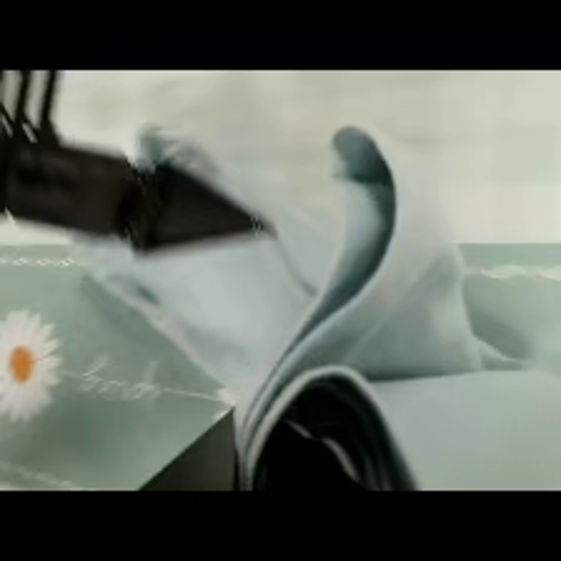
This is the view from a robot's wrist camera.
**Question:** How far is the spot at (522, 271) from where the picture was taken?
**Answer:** ~37.9 cm

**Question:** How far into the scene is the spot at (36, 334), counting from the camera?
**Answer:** ~61.1 cm

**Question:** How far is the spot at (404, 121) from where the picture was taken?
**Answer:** ~42.6 cm

